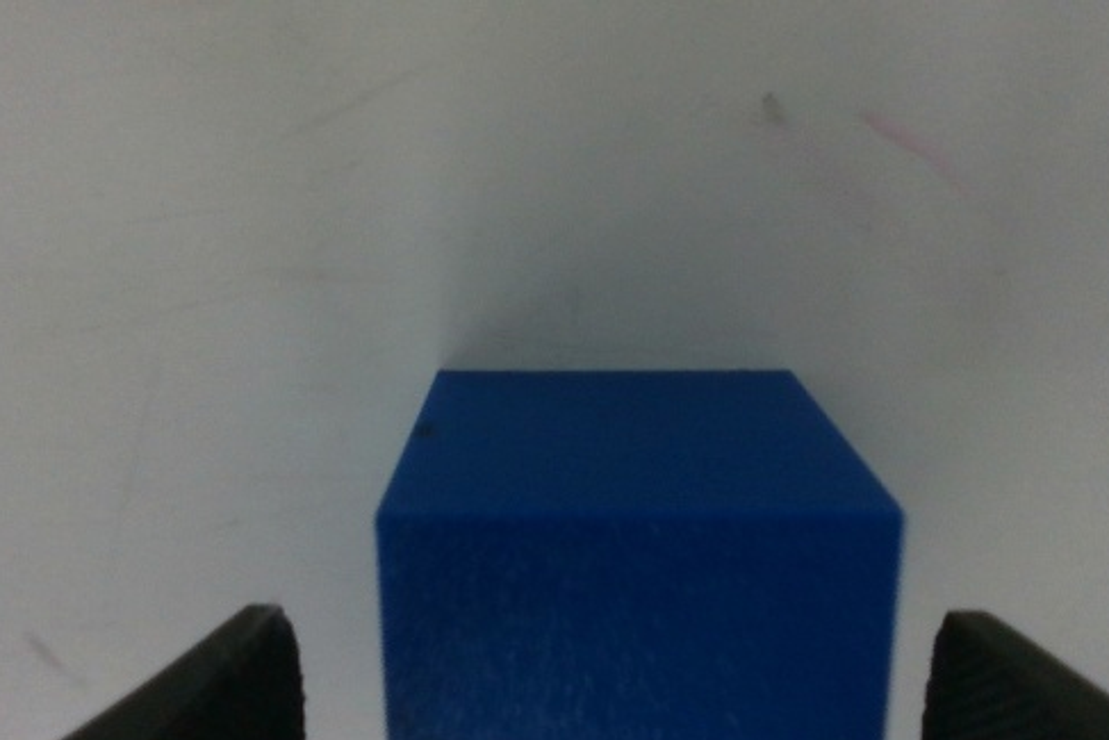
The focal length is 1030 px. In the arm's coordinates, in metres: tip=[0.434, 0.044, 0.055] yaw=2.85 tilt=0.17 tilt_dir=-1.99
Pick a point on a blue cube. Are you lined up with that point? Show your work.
Blue cube: at (634, 568)
Going straight down, the gripper lands at: (608, 692)
Offset right in the picture ~ 0.001 m
Offset up in the picture ~ 0.021 m
Picture right, in the arm's axes = (cos(yaw), sin(yaw)) = (cos(2.85), sin(2.85)) = (-0.958, 0.287)
Picture up, in the arm's axes = (-sin(yaw), cos(yaw)) = (-0.287, -0.958)
Move = offset right * picture right + offset up * picture up = 0.001 * (-0.958, 0.287) + 0.021 * (-0.287, -0.958) = (-0.007, -0.020) m
Goal = tip + move = (0.434, 0.044) + (-0.007, -0.020) = (0.427, 0.024) m
Distance to move = sqrt((-0.007)**2 + (-0.020)**2) = 0.021 m
Lined up (within 0.02 m)? 0.021 >= 0.02, so no
